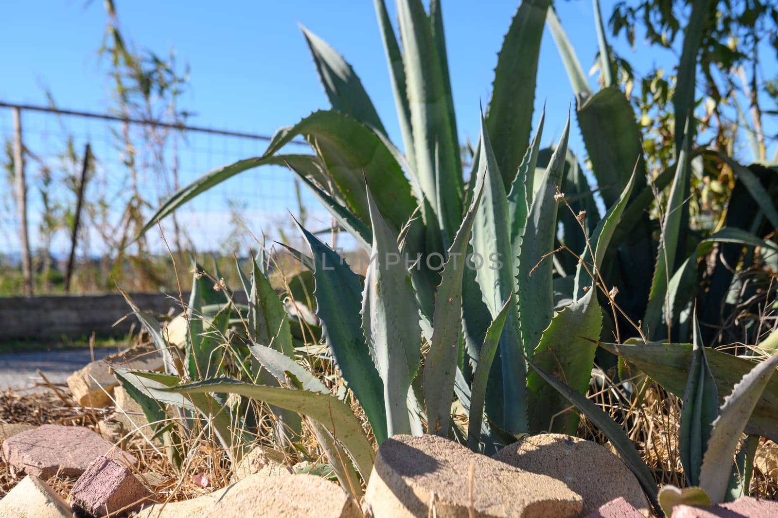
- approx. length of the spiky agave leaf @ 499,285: 0.47 m.
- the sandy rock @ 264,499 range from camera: 1.10 m.
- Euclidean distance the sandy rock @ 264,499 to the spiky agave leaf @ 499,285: 0.47 m.
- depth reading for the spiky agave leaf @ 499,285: 1.31 m.
